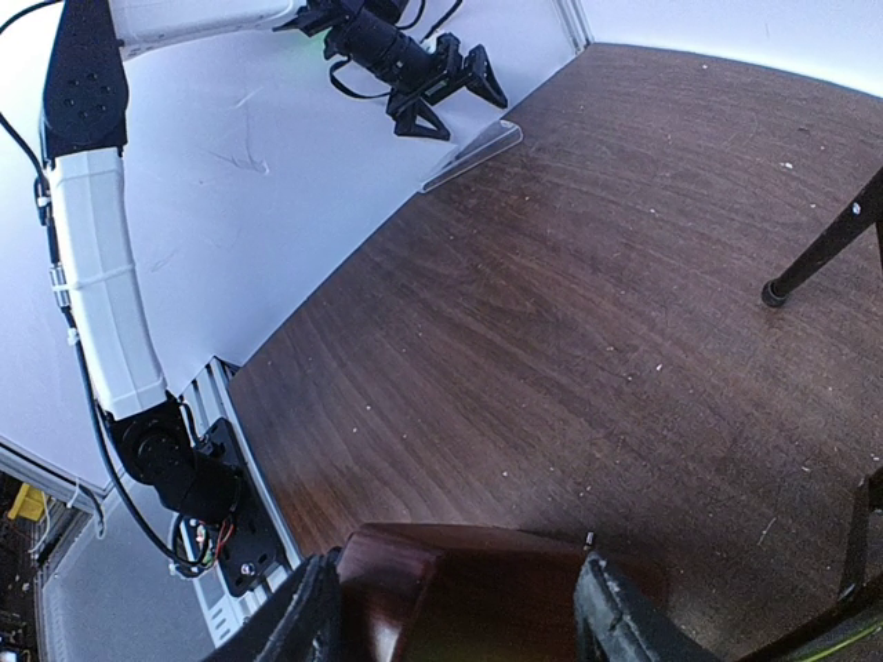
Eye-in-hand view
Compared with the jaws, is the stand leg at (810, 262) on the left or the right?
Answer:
right
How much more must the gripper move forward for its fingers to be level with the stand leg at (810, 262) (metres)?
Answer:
0.128 metres
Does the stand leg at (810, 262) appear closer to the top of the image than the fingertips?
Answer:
yes
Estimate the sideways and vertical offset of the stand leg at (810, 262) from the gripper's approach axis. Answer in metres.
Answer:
right by 0.187 metres, then up by 0.041 metres
